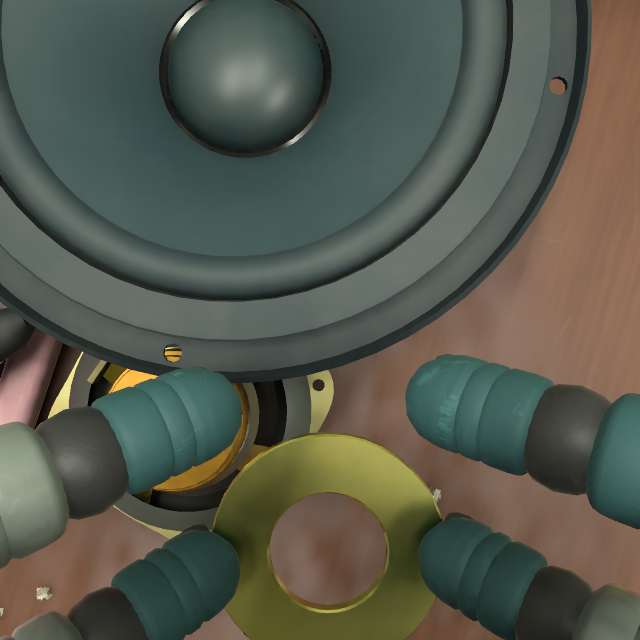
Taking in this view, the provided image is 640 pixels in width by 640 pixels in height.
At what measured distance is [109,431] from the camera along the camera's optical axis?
8.1 cm

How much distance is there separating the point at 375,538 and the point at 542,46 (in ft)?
0.490

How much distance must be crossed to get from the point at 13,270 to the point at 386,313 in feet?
0.267

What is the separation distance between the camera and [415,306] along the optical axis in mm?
124

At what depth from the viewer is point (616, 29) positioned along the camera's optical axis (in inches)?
7.49

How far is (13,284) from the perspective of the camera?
0.404ft

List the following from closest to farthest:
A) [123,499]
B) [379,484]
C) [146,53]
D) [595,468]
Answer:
[595,468]
[379,484]
[146,53]
[123,499]

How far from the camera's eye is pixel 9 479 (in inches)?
2.80

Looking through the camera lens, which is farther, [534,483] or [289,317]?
[534,483]

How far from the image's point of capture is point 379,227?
4.74 inches

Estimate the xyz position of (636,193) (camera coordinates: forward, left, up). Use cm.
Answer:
(19.0, -10.6, 4.2)

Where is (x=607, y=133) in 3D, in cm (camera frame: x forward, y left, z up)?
(19.0, -9.6, 6.2)

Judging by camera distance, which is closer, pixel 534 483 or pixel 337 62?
pixel 337 62

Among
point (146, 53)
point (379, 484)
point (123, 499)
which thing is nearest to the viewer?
point (379, 484)

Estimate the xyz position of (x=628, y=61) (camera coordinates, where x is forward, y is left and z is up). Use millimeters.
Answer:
(190, -103, 87)

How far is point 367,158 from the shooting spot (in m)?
0.131

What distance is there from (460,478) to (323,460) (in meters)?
0.085

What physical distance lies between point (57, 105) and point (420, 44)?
0.084 m

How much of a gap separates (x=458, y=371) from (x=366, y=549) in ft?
0.387

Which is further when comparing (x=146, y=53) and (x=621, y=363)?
(x=621, y=363)

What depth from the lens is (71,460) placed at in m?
0.077

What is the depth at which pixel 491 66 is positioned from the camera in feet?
0.397

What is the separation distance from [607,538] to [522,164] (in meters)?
0.134
